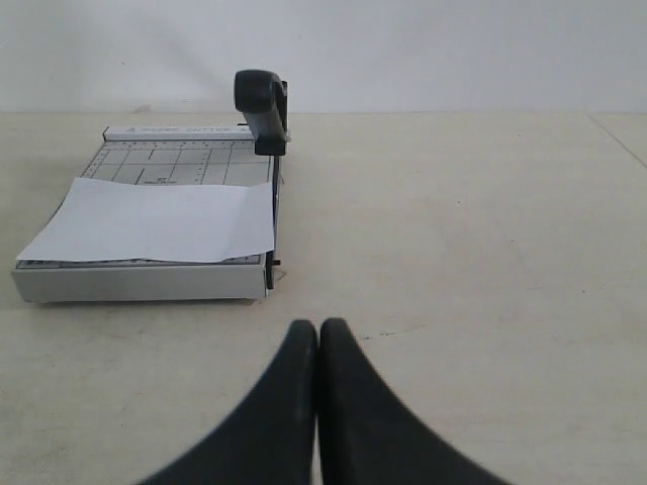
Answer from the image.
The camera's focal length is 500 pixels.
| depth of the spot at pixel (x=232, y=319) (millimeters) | 369 |
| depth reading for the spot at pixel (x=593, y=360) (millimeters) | 341 |
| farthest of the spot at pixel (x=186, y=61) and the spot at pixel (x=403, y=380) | spot at pixel (x=186, y=61) |
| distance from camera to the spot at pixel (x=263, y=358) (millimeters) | 341 |
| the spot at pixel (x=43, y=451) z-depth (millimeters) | 288 |
